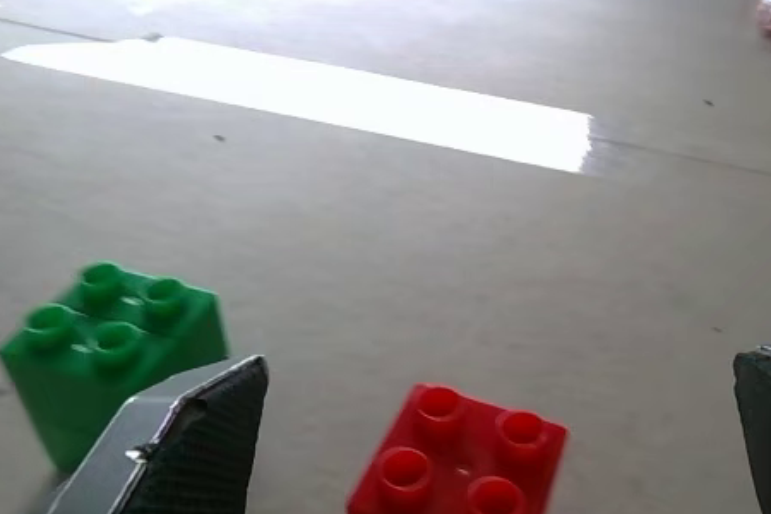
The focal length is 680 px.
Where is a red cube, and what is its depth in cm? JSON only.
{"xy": [448, 501], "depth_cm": 10.9}
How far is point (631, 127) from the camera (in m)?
0.29
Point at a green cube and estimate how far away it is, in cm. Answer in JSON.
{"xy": [120, 333], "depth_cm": 12.8}
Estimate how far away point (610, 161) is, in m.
0.27
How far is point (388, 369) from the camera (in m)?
0.17
